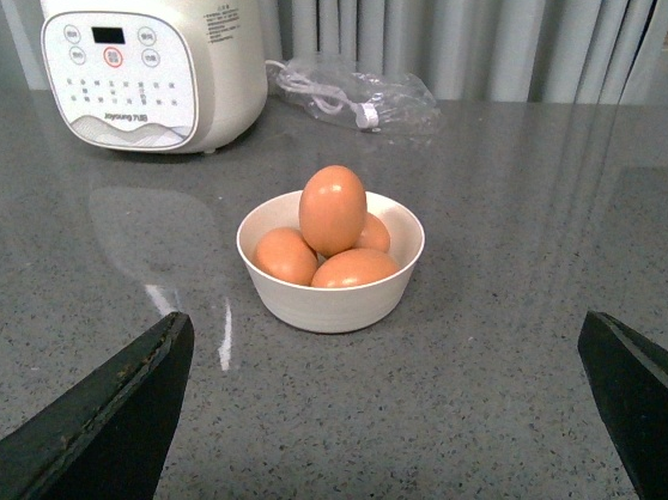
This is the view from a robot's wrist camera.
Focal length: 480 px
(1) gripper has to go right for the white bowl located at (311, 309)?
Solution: No
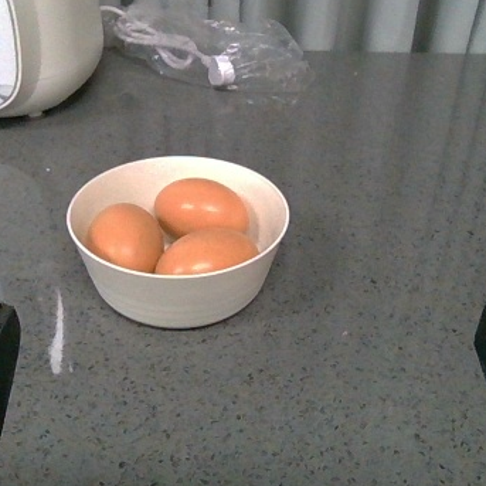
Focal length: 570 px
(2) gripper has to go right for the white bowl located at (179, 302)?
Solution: No
